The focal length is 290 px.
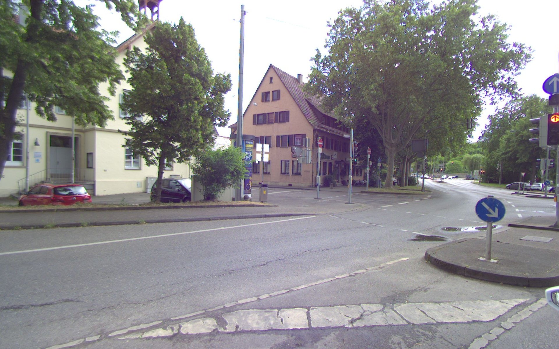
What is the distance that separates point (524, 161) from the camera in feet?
194

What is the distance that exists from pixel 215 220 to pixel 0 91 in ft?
32.2

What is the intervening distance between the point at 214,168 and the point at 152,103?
3.60 metres

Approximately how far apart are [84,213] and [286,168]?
27176 mm

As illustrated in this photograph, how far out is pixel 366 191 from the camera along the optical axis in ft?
81.4

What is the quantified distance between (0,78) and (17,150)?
1457cm

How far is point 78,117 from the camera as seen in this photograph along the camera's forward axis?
47.6 ft

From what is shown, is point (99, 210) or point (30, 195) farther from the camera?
point (30, 195)

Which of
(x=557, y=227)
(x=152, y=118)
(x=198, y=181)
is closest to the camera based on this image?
(x=557, y=227)

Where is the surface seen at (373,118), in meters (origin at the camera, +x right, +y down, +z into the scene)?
(11.11, -6.81, 34.79)

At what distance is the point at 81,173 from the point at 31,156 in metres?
3.17

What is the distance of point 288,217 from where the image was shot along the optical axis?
31.7ft

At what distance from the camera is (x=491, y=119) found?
73125 millimetres

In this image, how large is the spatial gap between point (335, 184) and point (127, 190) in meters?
21.7

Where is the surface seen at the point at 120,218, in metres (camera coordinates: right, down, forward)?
(-4.46, 1.12, 7.93)

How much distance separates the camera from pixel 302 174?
3301cm

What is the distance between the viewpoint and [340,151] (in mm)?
39561

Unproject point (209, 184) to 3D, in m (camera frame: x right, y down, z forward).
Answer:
(-3.03, 0.34, 12.01)

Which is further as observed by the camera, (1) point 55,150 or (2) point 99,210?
(1) point 55,150

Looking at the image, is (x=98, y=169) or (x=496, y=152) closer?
(x=98, y=169)

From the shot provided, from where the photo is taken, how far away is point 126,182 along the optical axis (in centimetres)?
2188

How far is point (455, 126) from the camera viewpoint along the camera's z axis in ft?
115

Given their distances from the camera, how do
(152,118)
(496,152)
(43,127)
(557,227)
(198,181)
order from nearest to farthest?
(557,227) < (152,118) < (198,181) < (43,127) < (496,152)
